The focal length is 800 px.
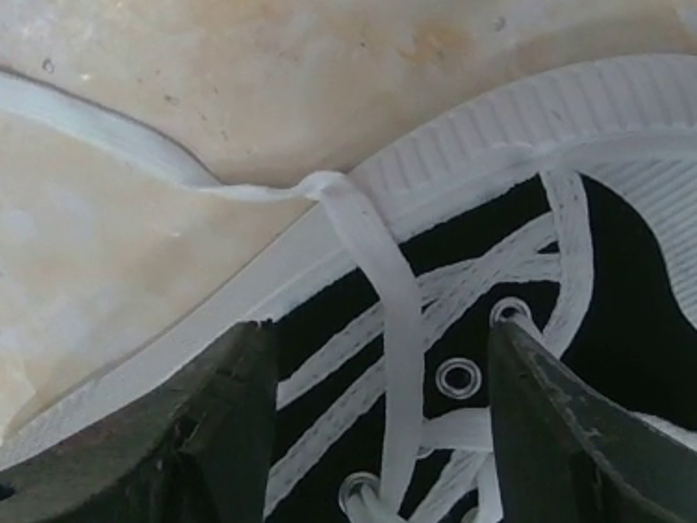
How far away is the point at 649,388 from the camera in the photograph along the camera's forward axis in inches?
6.65

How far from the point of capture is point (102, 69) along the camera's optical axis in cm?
18.7

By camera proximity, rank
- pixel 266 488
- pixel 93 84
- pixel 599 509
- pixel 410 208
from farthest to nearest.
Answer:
pixel 93 84, pixel 410 208, pixel 266 488, pixel 599 509

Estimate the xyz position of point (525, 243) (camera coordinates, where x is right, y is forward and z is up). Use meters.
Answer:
(0.035, 0.157, 0.004)

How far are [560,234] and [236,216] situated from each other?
0.276ft

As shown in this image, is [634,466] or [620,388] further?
[620,388]

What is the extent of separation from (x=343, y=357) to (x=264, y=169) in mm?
58

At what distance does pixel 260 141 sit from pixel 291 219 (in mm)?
21

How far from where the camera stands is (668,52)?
7.12 inches

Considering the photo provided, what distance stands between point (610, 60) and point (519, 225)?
46 mm

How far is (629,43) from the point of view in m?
0.180

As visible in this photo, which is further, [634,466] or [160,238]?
[160,238]

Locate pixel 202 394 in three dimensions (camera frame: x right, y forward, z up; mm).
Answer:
(-19, 107, -17)

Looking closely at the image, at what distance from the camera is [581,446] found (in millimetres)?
87

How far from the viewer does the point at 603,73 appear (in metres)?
0.167

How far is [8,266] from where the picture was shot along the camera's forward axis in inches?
8.31

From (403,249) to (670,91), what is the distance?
2.49 inches

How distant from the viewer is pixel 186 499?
8.9 centimetres

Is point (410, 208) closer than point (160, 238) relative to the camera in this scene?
Yes

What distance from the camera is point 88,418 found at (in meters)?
0.212

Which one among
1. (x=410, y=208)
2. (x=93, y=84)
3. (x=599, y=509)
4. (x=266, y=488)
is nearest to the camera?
(x=599, y=509)

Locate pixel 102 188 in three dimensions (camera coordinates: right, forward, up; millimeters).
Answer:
(-60, 200, 18)

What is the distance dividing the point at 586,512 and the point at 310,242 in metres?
0.116
